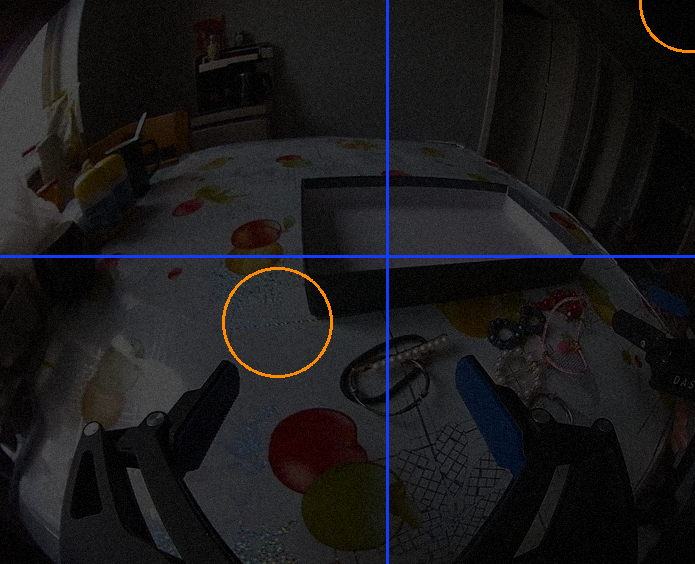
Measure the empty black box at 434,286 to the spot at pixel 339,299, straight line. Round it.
7 centimeters.
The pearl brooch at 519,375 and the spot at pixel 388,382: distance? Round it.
10 centimeters.
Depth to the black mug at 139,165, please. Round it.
36 centimeters.
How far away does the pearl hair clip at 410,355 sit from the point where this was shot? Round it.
16 centimeters.
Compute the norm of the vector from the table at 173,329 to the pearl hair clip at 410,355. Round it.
18 centimeters.
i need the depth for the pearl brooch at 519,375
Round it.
16 centimeters.
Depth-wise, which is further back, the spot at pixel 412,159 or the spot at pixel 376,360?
The spot at pixel 412,159.
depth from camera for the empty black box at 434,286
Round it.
19 centimeters.
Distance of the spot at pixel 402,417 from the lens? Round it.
14 centimeters.
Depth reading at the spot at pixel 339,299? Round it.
19 centimeters.
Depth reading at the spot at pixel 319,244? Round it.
26 centimeters.
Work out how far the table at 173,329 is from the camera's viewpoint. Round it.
18 centimeters.
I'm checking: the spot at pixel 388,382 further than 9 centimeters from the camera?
Yes.
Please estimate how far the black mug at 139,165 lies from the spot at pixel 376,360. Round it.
55 centimeters.
